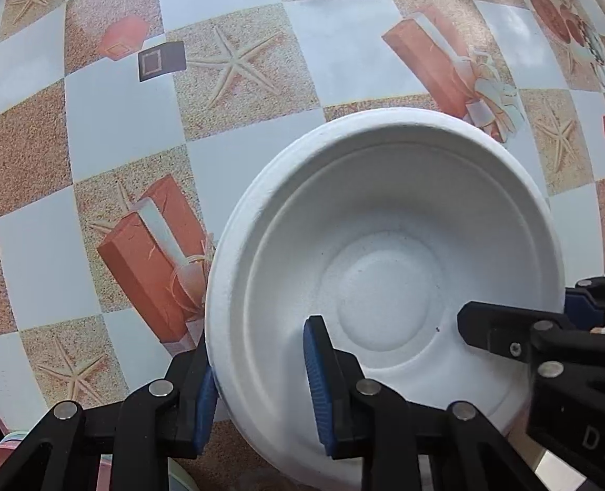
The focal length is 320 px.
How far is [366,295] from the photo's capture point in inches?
5.38

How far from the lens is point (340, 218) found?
0.415 feet

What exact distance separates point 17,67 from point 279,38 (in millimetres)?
171

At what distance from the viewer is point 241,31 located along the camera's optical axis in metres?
0.13

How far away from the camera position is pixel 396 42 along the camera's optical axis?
5.57 inches

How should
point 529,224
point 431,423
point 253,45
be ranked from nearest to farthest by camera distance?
point 431,423 < point 529,224 < point 253,45

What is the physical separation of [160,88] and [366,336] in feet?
0.49

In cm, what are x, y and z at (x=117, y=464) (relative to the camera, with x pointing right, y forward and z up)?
(-3.6, 4.6, -4.5)

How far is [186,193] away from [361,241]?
7.9 cm

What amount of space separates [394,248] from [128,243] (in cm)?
12.0

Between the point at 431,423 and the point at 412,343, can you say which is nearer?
the point at 431,423

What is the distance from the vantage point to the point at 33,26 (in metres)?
0.12

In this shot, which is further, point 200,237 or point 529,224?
point 200,237

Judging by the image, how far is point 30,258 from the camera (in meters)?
0.13

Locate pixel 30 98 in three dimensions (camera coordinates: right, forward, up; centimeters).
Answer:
(-15.6, 12.4, 8.9)

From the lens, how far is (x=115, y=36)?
128 mm

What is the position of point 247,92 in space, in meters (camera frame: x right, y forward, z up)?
(-0.024, 0.136, 0.071)

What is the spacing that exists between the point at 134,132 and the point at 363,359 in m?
0.15

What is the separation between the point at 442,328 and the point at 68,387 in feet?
0.65

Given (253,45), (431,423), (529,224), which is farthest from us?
(253,45)

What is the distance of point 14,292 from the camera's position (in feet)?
0.42

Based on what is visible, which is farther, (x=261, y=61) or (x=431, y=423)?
(x=261, y=61)

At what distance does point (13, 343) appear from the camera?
0.420 feet
